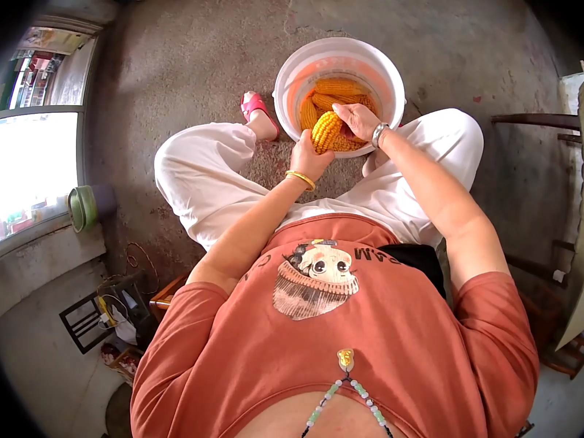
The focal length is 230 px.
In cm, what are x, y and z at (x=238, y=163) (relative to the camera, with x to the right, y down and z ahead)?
(-15.1, -15.5, 60.5)

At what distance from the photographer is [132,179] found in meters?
0.985

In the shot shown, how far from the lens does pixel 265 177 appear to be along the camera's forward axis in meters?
0.883

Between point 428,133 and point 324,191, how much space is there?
1.713 feet

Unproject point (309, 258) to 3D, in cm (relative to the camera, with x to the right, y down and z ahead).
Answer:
(2.1, 4.7, 26.7)

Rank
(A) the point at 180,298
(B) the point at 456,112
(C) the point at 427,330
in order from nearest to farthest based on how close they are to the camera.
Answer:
(C) the point at 427,330
(A) the point at 180,298
(B) the point at 456,112

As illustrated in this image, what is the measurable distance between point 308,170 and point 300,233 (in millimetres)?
126

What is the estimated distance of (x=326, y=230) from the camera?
1.118 feet

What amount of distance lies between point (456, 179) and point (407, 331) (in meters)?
0.256

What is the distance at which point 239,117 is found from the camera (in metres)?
0.832

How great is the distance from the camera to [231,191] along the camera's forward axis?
18.44 inches

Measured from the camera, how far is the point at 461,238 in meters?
0.259

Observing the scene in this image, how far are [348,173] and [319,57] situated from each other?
444 millimetres

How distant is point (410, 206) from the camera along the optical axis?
374mm

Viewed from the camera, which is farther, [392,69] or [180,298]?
[392,69]

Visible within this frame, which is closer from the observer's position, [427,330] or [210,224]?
[427,330]

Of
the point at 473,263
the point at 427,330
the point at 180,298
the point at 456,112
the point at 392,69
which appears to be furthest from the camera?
the point at 392,69

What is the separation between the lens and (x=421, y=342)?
0.489 feet

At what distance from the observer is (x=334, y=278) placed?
0.235 metres

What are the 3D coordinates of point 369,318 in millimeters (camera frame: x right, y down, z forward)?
(70, 92, 182)

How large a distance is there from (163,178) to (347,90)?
0.587m

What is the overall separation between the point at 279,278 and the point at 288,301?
3.7 cm

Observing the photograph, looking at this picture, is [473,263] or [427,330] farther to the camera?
[473,263]
